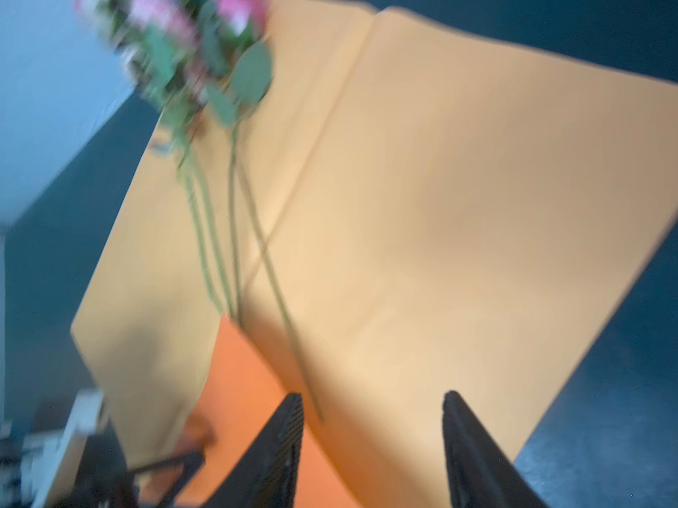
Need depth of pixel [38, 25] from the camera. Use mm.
404 mm

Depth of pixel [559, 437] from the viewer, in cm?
16.9 cm

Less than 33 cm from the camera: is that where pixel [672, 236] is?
Yes

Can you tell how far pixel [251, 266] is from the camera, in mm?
315 mm

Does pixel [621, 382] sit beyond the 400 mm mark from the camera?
No

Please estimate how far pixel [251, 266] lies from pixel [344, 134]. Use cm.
16.1 cm

